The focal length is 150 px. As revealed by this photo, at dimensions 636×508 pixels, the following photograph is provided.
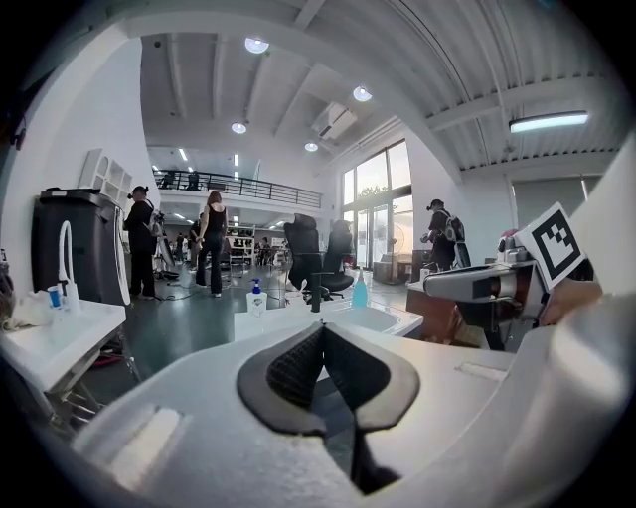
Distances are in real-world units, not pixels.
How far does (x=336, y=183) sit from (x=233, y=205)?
14.524ft

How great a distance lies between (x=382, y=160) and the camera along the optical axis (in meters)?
4.708

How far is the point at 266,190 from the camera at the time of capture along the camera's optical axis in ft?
19.132

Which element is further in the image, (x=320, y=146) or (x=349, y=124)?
(x=320, y=146)

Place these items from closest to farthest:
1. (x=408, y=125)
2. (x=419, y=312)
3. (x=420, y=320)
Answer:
(x=420, y=320) → (x=419, y=312) → (x=408, y=125)

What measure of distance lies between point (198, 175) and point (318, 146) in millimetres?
5182

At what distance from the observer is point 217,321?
1.260 meters

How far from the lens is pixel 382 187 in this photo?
15.544ft

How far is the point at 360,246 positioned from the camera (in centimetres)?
555.1

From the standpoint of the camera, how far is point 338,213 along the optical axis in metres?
6.276

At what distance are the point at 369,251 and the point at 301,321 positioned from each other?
5.010 m

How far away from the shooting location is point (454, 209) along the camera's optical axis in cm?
253.8

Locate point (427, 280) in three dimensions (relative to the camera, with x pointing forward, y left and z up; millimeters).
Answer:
(168, -140, -37)

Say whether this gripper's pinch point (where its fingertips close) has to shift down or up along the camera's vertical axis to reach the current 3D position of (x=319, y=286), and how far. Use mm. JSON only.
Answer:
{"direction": "down", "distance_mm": 103}

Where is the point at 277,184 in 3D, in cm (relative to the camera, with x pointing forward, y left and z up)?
(601.0, 179.4, 291.1)

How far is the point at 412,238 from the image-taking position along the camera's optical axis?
12.429 ft

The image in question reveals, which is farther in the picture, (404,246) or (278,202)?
(278,202)

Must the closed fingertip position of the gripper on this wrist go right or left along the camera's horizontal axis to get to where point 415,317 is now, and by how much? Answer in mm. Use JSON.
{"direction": "right", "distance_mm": 414}

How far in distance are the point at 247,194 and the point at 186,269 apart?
12.154ft

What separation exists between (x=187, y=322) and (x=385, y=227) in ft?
16.788

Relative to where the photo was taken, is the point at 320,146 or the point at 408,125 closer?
the point at 408,125

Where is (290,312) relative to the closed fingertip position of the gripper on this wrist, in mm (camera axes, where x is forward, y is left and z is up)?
(489, 129, -202)

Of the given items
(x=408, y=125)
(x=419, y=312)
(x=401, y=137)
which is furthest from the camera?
(x=401, y=137)

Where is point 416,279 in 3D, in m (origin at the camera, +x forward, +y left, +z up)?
(2.812, -2.047, -0.587)

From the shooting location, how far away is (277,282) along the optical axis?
10.490 feet

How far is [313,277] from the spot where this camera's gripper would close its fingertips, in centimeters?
56.0

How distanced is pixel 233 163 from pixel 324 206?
15.625 ft
